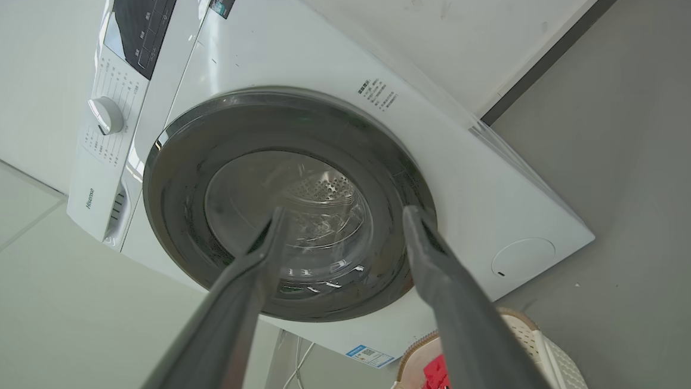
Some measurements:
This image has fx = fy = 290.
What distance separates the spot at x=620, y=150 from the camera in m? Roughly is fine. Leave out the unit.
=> 0.59
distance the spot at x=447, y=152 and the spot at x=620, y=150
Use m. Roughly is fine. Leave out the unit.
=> 0.44
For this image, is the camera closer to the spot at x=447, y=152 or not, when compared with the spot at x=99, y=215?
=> Yep.
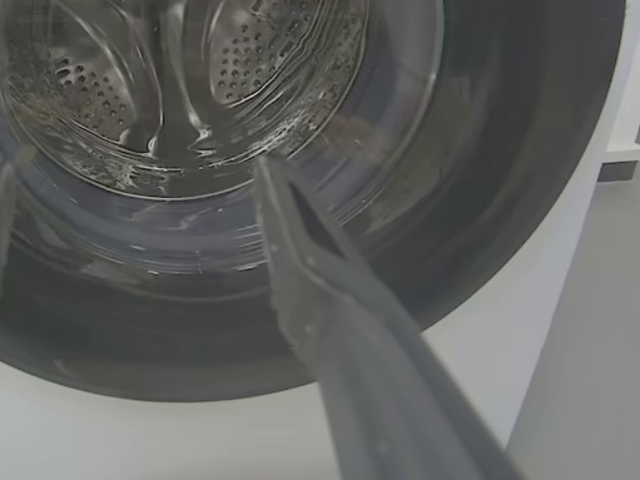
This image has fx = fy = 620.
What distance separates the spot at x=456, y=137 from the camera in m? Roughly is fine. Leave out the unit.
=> 0.44
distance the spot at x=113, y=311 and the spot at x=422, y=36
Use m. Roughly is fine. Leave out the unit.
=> 0.28
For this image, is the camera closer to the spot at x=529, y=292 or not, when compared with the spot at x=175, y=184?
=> Nope.
